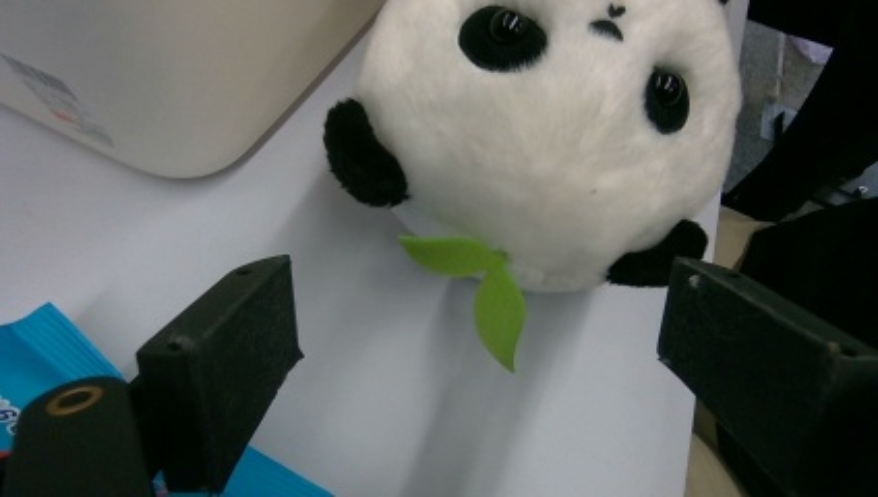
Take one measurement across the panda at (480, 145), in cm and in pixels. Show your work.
Physical span ≈ 13.3 cm
Edge pixels: (326, 145), (732, 145)
Span in the image = 732 − 326 = 406 px
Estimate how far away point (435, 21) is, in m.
0.135
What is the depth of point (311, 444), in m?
0.161
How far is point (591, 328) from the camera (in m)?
0.197
